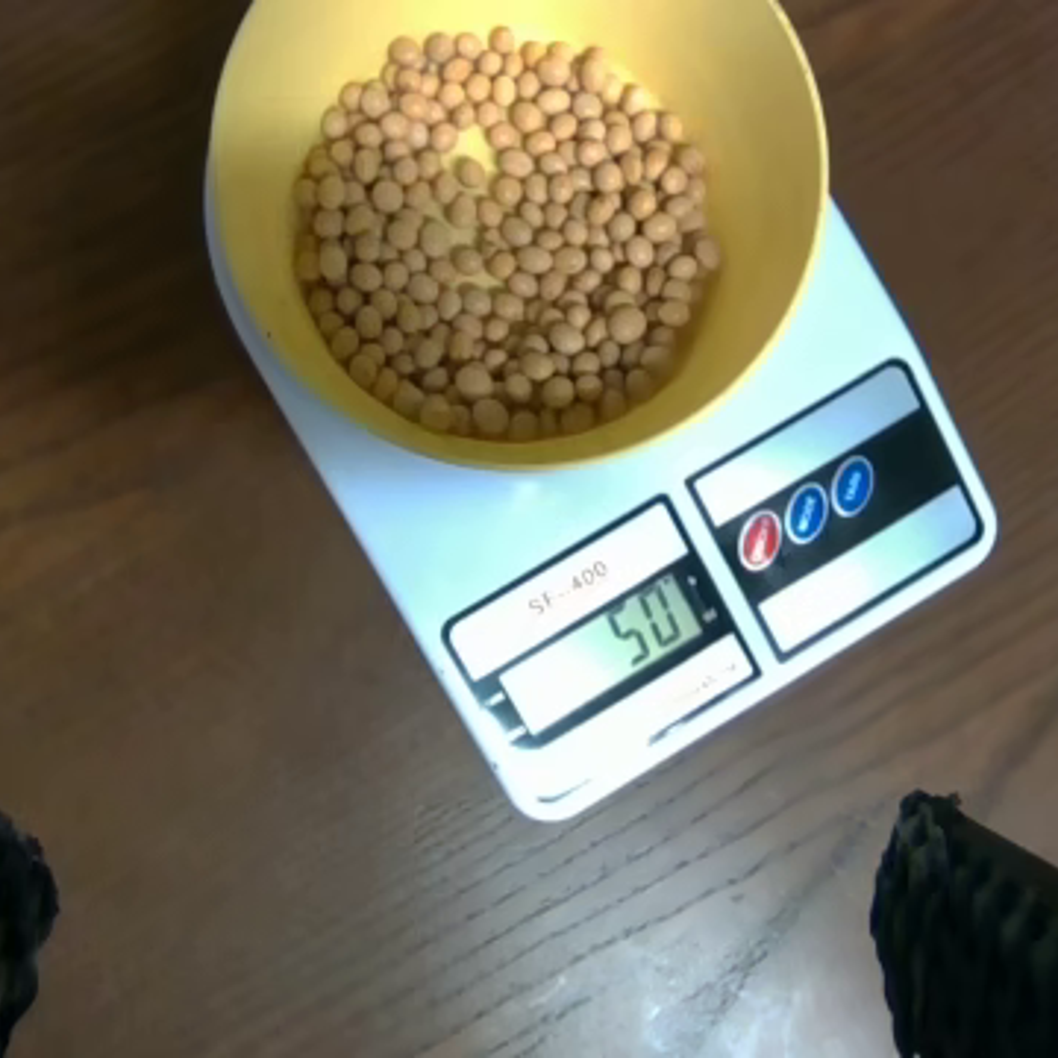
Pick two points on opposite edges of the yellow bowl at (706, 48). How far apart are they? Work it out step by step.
True size ≈ 11.8 cm
Edges: (221, 235), (818, 235)
Size in pixels = 818 - 221 = 597 px
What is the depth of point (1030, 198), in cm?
27.7
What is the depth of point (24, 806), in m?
0.252
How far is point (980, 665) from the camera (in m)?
0.271
